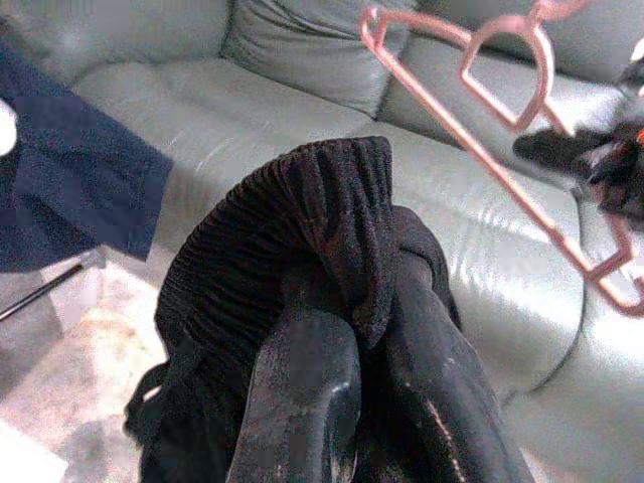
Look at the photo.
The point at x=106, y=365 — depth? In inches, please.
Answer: about 34.7in
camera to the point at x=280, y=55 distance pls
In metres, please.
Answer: about 1.036m
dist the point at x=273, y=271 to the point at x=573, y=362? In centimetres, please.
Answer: about 65.4cm
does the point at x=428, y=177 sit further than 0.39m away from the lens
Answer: yes
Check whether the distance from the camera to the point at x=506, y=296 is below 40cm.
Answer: no
